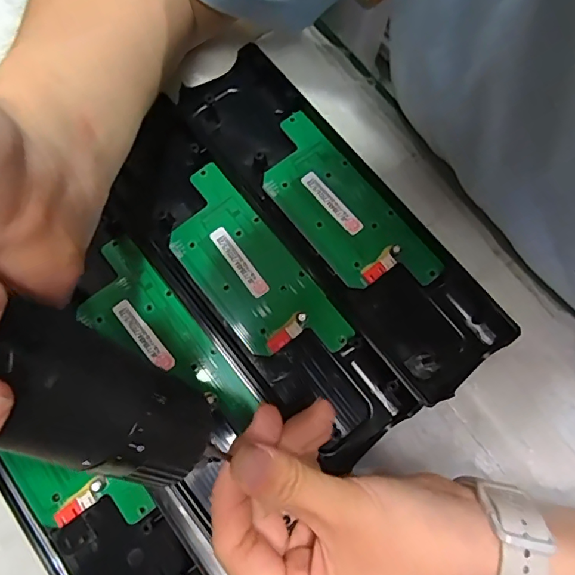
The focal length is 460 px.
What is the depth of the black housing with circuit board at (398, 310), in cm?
29.0
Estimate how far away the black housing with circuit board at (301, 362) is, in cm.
28.1
